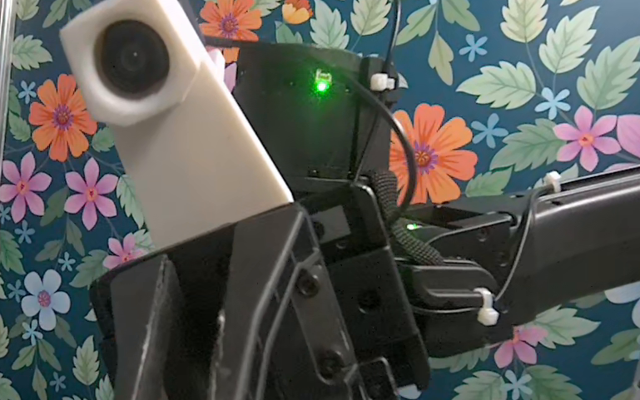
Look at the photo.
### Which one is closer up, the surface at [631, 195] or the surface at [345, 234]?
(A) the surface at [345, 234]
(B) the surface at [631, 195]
A

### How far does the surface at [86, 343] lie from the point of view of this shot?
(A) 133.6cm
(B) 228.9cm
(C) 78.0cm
C

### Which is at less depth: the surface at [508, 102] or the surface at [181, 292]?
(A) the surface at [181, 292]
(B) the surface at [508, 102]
A

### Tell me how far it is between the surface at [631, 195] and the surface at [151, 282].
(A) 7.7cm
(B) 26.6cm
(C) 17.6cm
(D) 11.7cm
B

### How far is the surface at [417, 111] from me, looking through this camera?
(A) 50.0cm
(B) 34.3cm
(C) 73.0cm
C

